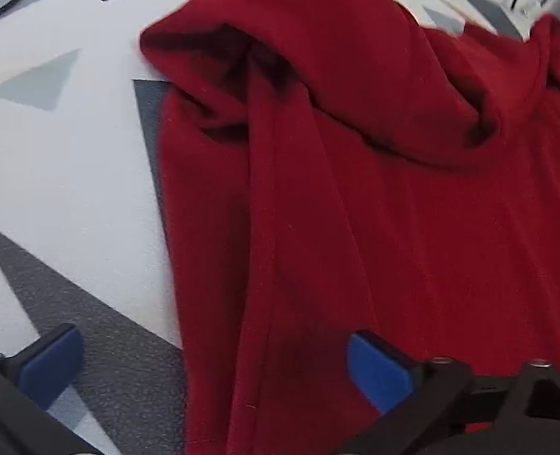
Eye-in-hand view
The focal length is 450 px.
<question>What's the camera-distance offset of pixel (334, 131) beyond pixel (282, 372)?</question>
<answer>7.7 cm</answer>
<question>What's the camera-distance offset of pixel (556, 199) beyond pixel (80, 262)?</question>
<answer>12.7 cm</answer>
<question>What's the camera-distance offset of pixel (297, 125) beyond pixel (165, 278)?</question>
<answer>3.9 cm</answer>
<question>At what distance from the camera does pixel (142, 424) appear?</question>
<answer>13.7 cm</answer>
